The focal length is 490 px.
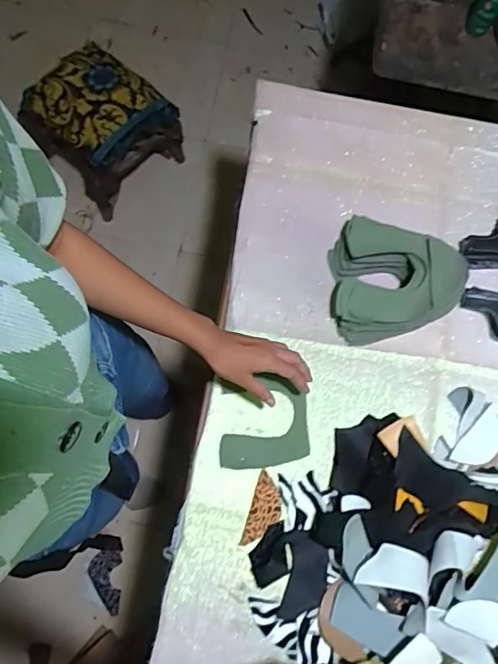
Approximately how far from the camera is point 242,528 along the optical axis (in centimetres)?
64.7

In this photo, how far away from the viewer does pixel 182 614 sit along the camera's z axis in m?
0.618

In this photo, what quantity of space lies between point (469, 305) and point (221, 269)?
2.964 feet

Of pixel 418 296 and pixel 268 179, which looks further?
pixel 268 179

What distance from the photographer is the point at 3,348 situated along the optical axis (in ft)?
0.883

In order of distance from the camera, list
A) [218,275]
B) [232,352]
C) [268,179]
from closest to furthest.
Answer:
[232,352], [268,179], [218,275]

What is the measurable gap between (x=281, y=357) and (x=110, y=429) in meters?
0.246

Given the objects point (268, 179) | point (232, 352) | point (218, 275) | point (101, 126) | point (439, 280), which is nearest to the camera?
point (232, 352)

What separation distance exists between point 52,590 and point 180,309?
3.601 feet

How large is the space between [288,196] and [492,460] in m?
0.492

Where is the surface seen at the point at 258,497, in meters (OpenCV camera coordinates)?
(0.012, 0.223, 0.657)

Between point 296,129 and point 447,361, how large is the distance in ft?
1.482

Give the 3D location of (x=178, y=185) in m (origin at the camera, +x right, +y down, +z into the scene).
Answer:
(-0.237, -0.491, 1.638)

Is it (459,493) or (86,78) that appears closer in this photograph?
(459,493)

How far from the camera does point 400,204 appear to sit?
78.8 cm

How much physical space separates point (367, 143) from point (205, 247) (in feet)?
2.730

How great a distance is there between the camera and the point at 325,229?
76.7 centimetres

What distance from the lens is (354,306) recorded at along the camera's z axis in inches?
27.05

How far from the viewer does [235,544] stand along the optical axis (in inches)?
25.23

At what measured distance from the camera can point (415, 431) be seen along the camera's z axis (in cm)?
65.6

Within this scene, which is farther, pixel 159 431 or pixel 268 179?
pixel 159 431

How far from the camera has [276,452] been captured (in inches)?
26.48

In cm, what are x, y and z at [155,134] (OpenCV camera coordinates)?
(-28.5, -60.1, 148.4)
